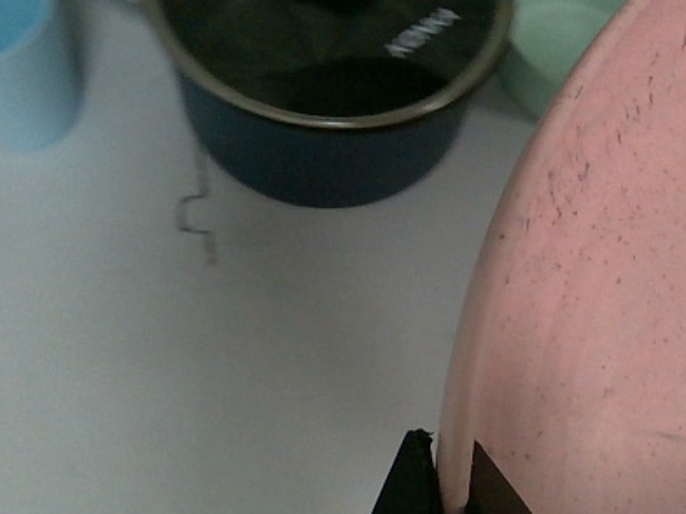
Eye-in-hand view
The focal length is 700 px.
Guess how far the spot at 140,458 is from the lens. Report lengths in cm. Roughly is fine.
32 centimeters
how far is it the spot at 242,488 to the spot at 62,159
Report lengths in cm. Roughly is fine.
20 centimeters
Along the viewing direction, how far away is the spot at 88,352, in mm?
337 millimeters
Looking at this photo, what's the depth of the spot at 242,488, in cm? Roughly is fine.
32 centimeters
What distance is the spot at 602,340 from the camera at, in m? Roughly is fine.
0.13 meters
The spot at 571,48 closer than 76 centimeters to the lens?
yes
